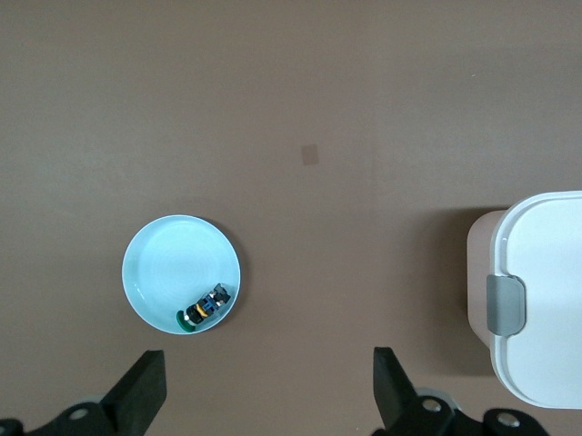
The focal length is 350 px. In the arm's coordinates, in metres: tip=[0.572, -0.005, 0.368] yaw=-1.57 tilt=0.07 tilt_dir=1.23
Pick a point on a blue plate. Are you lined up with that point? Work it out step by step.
Blue plate: pixel (168, 268)
Going straight down, the gripper lands at: (304, 246)
Error right in the picture ~ -0.213 m
Error up in the picture ~ -0.031 m
Picture right, in the arm's axes = (cos(yaw), sin(yaw)) = (cos(-1.57), sin(-1.57)) = (0.001, -1.000)
Picture up, in the arm's axes = (-sin(yaw), cos(yaw)) = (1.000, 0.001)
Move = error right * picture right + error up * picture up = -0.213 * (0.001, -1.000) + (-0.031) * (1.000, 0.001) = (-0.031, 0.213) m
Goal = tip + move = (0.572, -0.005) + (-0.031, 0.213) = (0.541, 0.208) m
Length of the move = sqrt((-0.031)**2 + 0.213**2) = 0.215 m
Lined up (within 0.02 m)? 0.215 >= 0.02, so no
